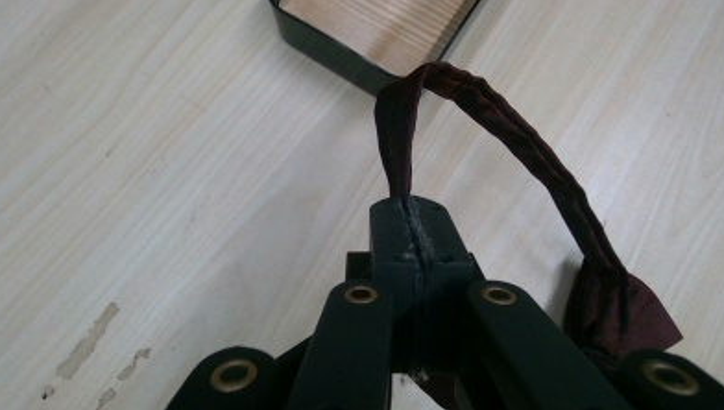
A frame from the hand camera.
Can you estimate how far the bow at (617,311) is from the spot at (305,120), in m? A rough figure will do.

~0.19 m

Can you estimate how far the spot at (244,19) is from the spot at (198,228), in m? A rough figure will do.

~0.12 m

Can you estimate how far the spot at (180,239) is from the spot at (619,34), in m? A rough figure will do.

~0.28 m

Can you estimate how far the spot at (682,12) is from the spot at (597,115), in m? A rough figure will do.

~0.10 m

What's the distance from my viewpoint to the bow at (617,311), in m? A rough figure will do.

~0.19 m

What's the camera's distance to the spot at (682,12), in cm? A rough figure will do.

~24 cm

